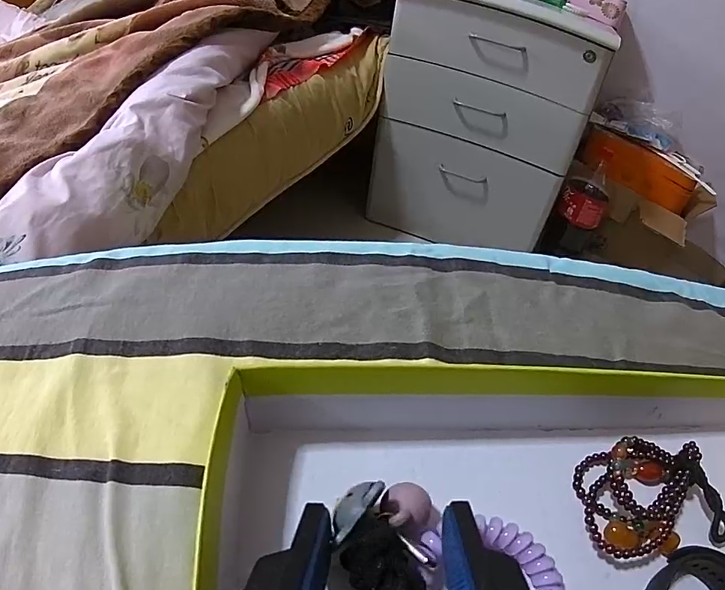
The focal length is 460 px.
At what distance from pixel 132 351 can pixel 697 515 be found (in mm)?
232

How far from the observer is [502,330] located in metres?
0.187

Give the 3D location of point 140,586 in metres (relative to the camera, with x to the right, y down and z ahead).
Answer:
(-0.067, 0.080, 0.102)

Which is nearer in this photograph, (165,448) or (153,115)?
(165,448)

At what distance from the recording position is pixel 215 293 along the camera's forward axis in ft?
0.610

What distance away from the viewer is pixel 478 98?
0.785m

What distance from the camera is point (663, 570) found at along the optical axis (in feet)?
0.352

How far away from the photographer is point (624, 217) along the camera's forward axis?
3.138 ft

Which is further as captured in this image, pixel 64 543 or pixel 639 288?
pixel 639 288

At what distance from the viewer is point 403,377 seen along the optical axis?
13.1 cm

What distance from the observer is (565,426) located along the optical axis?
14.9cm

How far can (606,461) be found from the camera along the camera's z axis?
0.463 feet

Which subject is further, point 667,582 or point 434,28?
point 434,28

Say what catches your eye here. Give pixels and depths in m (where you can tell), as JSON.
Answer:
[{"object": "striped cloth", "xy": [40, 422], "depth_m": 0.137}, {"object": "purple coil hair tie", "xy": [530, 549]}]

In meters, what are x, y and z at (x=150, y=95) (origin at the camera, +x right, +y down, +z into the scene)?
(-0.236, -0.238, 0.451)

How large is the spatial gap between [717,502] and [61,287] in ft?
0.971

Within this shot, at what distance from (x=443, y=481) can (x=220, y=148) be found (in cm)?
55.5

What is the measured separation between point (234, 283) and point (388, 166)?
0.819 metres
